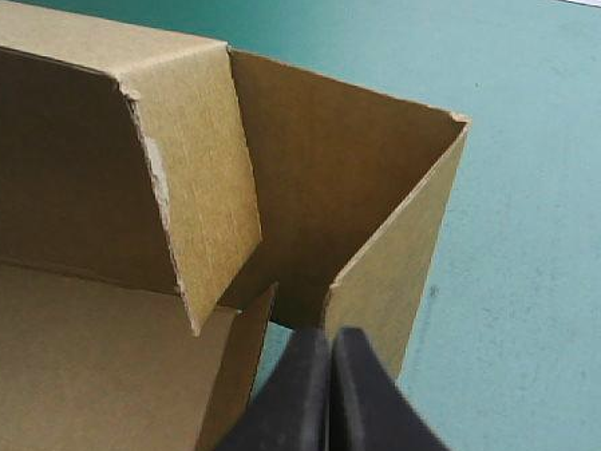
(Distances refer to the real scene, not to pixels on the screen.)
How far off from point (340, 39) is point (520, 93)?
17.2 cm

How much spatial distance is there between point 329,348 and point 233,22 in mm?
564

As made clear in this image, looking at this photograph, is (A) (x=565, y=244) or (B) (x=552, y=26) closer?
(A) (x=565, y=244)

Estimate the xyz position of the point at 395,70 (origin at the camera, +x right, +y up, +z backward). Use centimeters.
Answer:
(8.7, 14.2, -59.8)

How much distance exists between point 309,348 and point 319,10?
58.2 centimetres

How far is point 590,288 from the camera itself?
0.48m

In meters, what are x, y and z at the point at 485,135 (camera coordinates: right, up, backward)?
(0.158, 0.077, -0.558)

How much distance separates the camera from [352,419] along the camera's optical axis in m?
0.09

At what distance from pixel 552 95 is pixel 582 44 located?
80 mm

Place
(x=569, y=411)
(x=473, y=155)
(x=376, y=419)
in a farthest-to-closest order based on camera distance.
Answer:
(x=473, y=155) → (x=569, y=411) → (x=376, y=419)

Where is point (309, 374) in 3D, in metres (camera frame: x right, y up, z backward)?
(0.001, -0.022, -0.100)

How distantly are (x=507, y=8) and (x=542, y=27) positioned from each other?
4.0cm

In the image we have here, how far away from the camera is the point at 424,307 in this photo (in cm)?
47.3

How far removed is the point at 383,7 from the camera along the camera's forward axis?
0.64 m

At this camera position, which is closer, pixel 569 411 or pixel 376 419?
pixel 376 419

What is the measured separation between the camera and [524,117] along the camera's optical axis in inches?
22.43

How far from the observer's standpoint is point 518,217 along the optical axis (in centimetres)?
51.4

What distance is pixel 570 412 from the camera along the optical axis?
434 millimetres

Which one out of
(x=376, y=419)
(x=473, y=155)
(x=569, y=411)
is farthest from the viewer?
(x=473, y=155)

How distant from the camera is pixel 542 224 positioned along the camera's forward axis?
0.51m

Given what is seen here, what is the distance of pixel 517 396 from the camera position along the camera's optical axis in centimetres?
43.9

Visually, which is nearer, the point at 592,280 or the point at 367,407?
the point at 367,407
